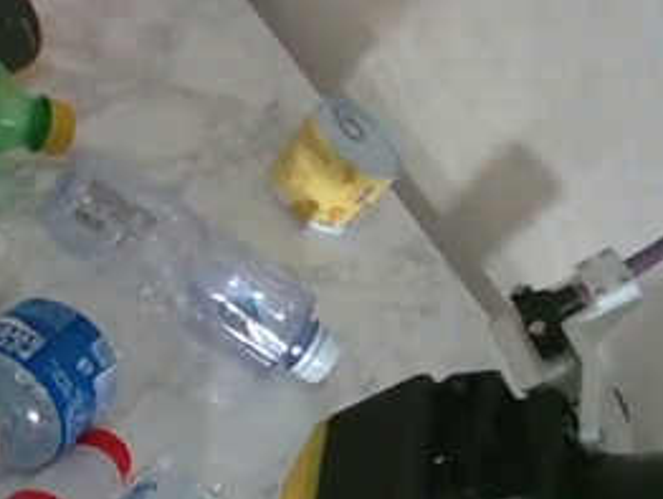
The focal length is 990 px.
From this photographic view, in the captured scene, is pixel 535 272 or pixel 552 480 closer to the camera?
pixel 552 480

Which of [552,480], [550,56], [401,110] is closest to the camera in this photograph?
[552,480]

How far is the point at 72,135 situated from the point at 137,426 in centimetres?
17.4

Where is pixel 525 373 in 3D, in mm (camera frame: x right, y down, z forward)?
(68, 45, 356)

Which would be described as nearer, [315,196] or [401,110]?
[315,196]

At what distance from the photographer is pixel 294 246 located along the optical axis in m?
0.68

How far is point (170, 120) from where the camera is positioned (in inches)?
27.14

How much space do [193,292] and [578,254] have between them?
37.4 cm

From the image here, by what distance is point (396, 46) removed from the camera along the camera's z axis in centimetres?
87.1

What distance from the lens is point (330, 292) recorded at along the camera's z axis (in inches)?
26.45

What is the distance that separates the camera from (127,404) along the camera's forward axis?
19.57 inches

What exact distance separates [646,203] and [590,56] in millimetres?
116

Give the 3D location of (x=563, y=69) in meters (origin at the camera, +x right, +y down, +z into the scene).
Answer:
(0.172, -0.133, 0.790)

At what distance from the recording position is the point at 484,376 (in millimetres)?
312

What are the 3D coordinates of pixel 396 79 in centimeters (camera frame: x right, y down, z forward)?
(5.2, -14.1, 87.6)

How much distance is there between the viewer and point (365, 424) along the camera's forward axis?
12.37 inches

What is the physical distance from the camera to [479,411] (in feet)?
1.00

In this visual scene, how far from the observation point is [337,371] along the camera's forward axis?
0.62m

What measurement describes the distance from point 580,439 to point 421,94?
22.52 inches

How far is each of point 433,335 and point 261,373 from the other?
0.18m

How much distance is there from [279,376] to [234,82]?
28.0cm

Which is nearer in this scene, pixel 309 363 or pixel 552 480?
pixel 552 480

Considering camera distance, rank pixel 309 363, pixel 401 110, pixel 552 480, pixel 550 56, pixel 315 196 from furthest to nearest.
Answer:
pixel 401 110, pixel 550 56, pixel 315 196, pixel 309 363, pixel 552 480
